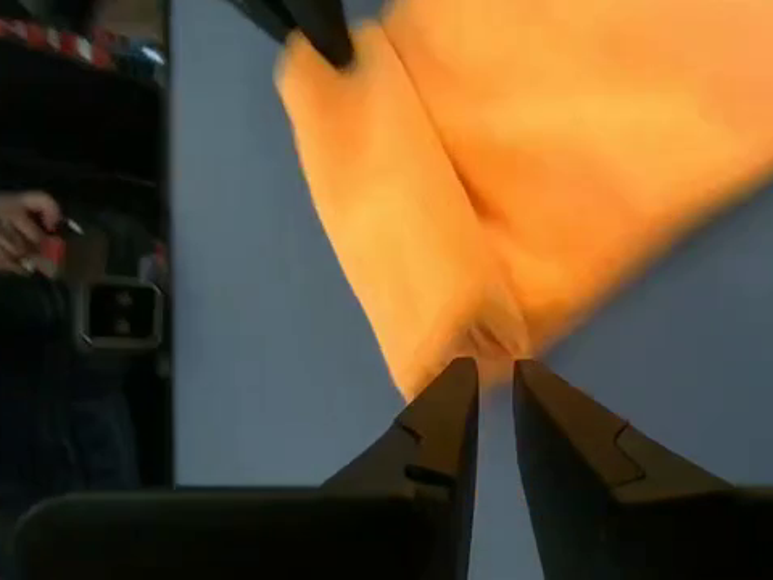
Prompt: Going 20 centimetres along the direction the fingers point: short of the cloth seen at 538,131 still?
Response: No.

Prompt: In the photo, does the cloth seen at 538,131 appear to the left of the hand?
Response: No.

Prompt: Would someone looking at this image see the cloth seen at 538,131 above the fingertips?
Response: Yes.

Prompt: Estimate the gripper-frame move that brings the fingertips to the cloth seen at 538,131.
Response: Right 2.0 centimetres / up 4.6 centimetres / forward 7.4 centimetres.

